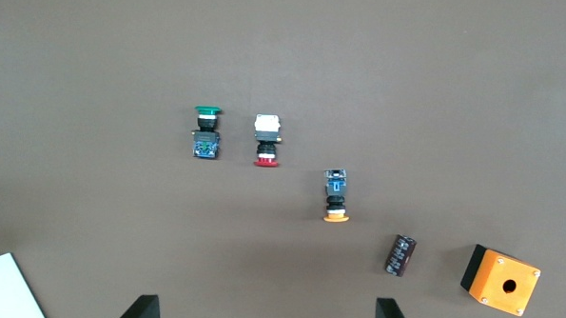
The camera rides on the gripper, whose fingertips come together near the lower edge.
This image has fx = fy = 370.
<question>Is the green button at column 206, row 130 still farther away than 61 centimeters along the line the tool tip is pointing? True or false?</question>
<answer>false</answer>
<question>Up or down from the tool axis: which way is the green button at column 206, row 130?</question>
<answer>up</answer>
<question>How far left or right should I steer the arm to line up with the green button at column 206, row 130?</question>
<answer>left by 0.122 meters</answer>
